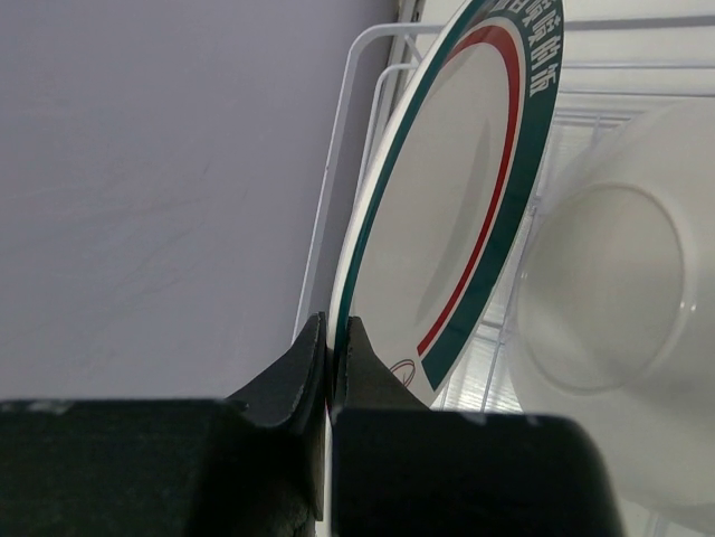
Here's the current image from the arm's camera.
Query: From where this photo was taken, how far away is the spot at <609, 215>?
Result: 0.214 m
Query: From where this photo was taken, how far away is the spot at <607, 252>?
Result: 0.211 m
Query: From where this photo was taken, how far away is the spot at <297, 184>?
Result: 0.362 m
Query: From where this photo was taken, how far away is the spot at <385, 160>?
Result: 0.108 m
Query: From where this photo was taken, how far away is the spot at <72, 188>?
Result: 0.220 m
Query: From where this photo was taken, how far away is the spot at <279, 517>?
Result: 0.061 m
